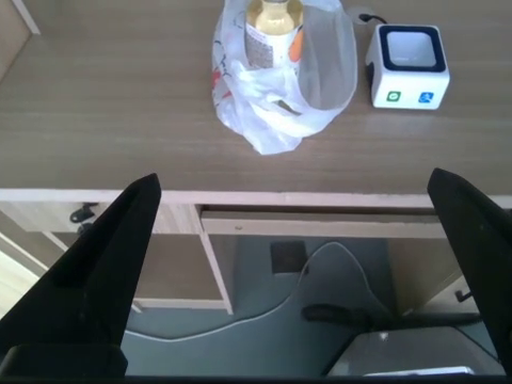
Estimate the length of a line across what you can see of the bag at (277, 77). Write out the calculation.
Physical span ≈ 20.5 cm
Edges: (213, 77), (356, 77)
Span in pixels = 356 − 213 = 143 px
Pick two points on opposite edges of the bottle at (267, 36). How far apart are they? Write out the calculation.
Physical span ≈ 6.9 cm
Edges: (245, 36), (302, 36)
Span in pixels = 302 − 245 = 57 px
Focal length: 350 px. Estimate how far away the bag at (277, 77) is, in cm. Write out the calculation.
Depth = focal length × physical span ÷ span in pixels = 350 × 20.5 ÷ 143 = 50.2 cm
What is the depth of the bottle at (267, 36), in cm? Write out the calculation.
Depth = focal length × physical span ÷ span in pixels = 350 × 6.9 ÷ 57 = 42.4 cm
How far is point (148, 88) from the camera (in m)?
0.543
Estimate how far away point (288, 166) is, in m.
0.459
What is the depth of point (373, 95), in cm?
50.5
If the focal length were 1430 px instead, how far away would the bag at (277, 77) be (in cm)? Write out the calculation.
Depth = focal length × physical span ÷ span in pixels = 1430 × 20.5 ÷ 143 = 205.0 cm
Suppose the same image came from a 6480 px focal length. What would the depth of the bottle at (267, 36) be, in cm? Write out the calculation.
Depth = focal length × physical span ÷ span in pixels = 6480 × 6.9 ÷ 57 = 784.4 cm
